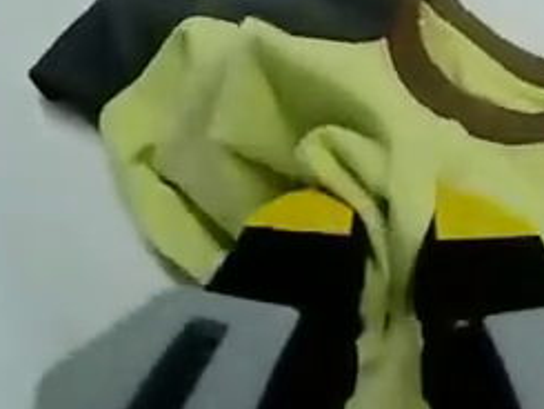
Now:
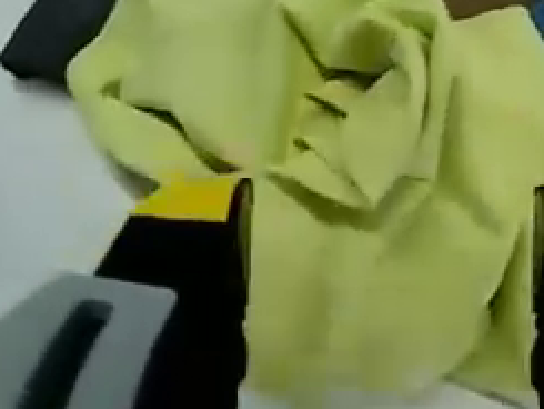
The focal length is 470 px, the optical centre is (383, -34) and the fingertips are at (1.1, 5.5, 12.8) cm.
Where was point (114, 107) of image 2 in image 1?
[144, 176]
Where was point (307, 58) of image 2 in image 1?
[348, 162]
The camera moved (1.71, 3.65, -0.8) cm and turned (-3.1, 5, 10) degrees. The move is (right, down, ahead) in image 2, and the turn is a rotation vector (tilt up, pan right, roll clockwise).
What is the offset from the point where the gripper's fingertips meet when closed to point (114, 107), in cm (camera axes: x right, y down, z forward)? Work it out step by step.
In image 1: (144, 176)
Lens distortion: too large to triangulate
Depth by eye ≈ 18.7 cm
Right of the camera ≈ -12.6 cm
Down from the camera ≈ 6.6 cm
From the fingertips = (right, down, depth) - fingertips = (-12.6, 6.6, 18.7) - (1.1, 5.5, 12.8) = (-13.7, 1.1, 5.9) cm
Between the fingers? no
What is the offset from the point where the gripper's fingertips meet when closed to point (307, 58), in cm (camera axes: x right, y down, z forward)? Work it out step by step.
In image 1: (348, 162)
Lens distortion: too large to triangulate
Depth by eye ≈ 17.4 cm
Right of the camera = (x - centre x) · depth / focal length = (307 - 383) · 17.4 / 470 = -2.8 cm
Down from the camera = (y - centre y) · depth / focal length = (58 - (-34)) · 17.4 / 470 = 3.4 cm
From the fingertips = (right, down, depth) - fingertips = (-2.8, 3.4, 17.4) - (1.1, 5.5, 12.8) = (-3.9, -2.1, 4.6) cm
Between the fingers? no
